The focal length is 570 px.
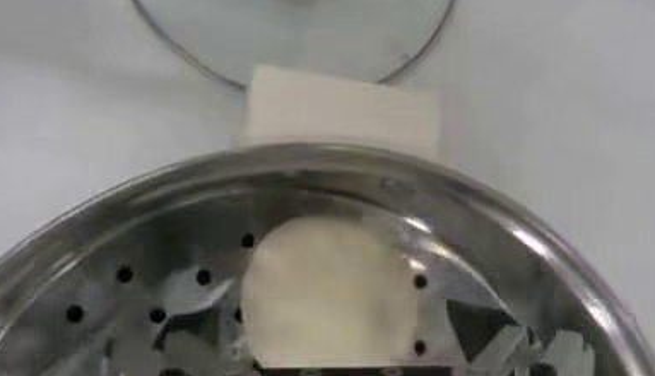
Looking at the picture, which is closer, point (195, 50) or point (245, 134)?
point (245, 134)

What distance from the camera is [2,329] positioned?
216 millimetres

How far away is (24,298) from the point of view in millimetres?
227

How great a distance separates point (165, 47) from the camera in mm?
405

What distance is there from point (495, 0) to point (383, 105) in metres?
0.25

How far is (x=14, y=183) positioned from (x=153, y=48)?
132mm

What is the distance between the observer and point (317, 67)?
43.0 centimetres

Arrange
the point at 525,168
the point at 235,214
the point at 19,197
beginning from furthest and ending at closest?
the point at 525,168 → the point at 19,197 → the point at 235,214

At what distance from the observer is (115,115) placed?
390 mm

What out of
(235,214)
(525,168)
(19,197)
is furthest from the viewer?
(525,168)

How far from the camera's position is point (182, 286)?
25.2cm

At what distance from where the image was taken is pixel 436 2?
1.507 feet

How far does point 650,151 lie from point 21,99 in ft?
1.59

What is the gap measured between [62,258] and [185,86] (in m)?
0.20

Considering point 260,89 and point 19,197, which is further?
point 19,197

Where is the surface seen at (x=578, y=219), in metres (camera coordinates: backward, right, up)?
(-0.453, 0.199, -0.025)

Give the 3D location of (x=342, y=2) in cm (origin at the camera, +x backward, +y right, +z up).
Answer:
(-44.2, 1.2, 14.5)

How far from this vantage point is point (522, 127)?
45.4cm

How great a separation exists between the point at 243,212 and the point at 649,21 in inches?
16.56

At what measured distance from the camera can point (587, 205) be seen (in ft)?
1.50

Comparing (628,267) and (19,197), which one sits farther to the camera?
(628,267)

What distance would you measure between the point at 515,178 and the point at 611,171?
84mm

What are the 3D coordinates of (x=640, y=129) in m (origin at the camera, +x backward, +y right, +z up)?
(-0.472, 0.258, 0.049)
